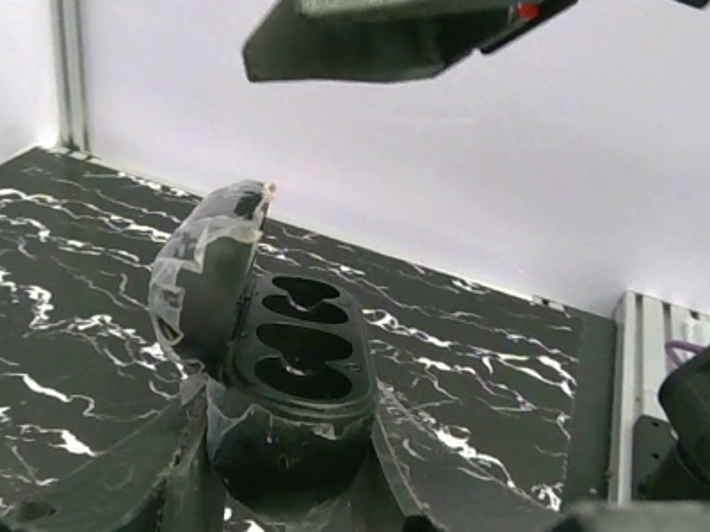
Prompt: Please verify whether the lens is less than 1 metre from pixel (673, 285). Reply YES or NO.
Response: YES

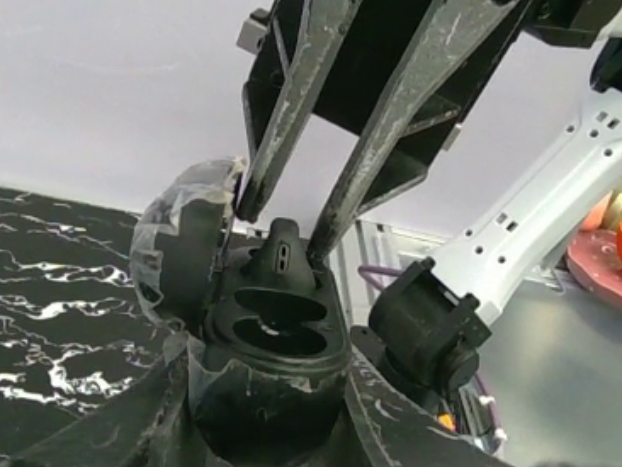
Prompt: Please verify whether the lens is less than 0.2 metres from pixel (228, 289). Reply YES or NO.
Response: YES

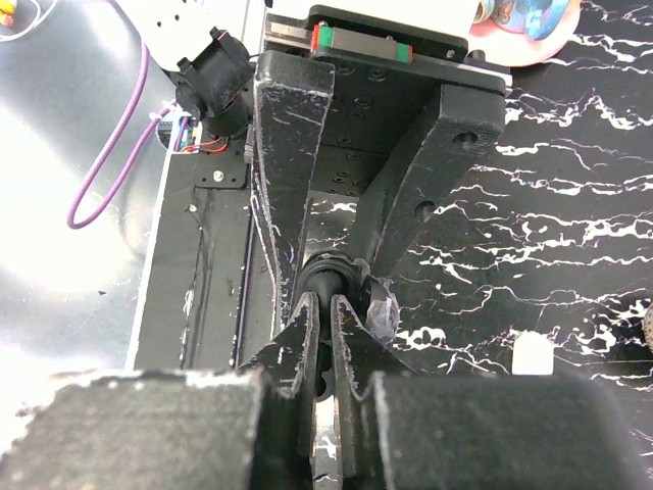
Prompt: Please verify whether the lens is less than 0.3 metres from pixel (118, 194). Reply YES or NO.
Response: NO

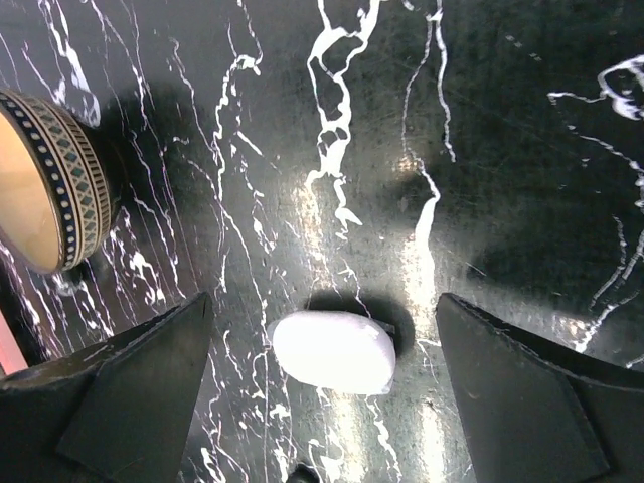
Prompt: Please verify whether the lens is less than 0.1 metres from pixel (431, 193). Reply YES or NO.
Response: NO

